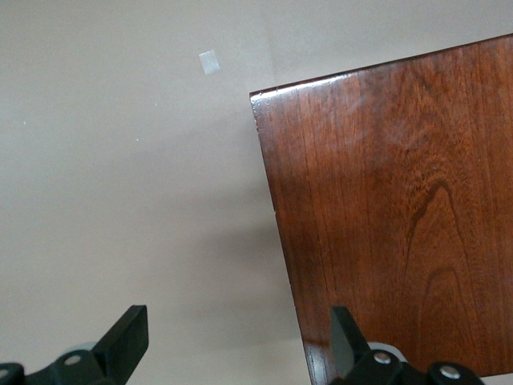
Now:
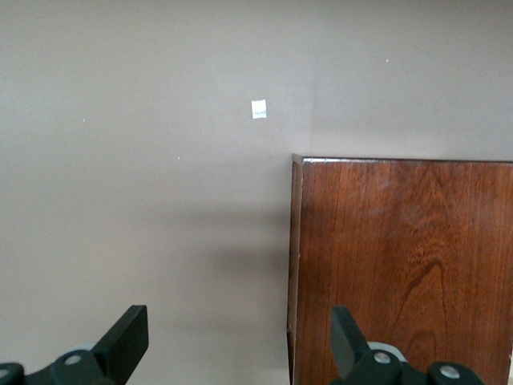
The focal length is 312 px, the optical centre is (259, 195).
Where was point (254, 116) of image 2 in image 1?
[206, 72]
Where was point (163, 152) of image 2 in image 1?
[119, 137]
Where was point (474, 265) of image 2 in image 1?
[487, 177]
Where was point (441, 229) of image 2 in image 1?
[438, 142]
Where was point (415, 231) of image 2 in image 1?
[407, 152]
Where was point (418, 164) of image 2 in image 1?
[393, 66]
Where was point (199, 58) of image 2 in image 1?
[127, 19]
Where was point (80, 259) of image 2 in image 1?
[67, 271]
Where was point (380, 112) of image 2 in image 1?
[348, 31]
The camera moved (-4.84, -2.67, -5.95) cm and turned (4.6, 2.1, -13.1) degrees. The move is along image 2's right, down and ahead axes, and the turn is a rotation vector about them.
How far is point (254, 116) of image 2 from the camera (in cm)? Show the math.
Same point in image 1: (206, 72)
Lens distortion: small
Corrected for the turn = (206, 72) rotated by (-4.6, -2.1, 13.1) degrees = (222, 90)
Disparity in x = 222 - 254 = -32 px
Pixels from centre = 222 - 259 = -37 px
Depth = (focal length * move right - pixels from centre * move ahead) / disparity = (312 * (-4.84) - (-37) * (-5.95)) / (-32) = (-1510.08 - 220.15) / (-32) = -1730.23 / (-32) = 54.1 cm
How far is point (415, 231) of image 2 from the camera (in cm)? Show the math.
Same point in image 1: (407, 152)
Lens distortion: small
Corrected for the turn = (407, 152) rotated by (-4.6, -2.1, 13.1) degrees = (396, 210)
Disparity in y = 210 - 231 = -21 px
Pixels from centre = 210 - 195 = 15 px
Depth = (focal length * move down - pixels from centre * move ahead) / disparity = (312 * (-2.67) - 15 * (-5.95)) / (-21) = (-833.04 - (-89.25)) / (-21) = -743.79 / (-21) = 35.4 cm
